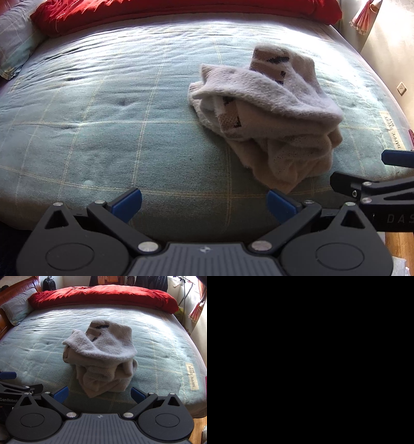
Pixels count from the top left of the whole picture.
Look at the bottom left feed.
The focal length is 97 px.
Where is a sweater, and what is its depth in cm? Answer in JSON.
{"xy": [102, 358], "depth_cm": 21.8}
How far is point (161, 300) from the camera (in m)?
0.627
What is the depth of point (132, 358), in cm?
26.6
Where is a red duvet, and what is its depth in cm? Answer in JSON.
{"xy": [103, 295], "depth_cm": 71.2}
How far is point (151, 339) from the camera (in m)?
0.444
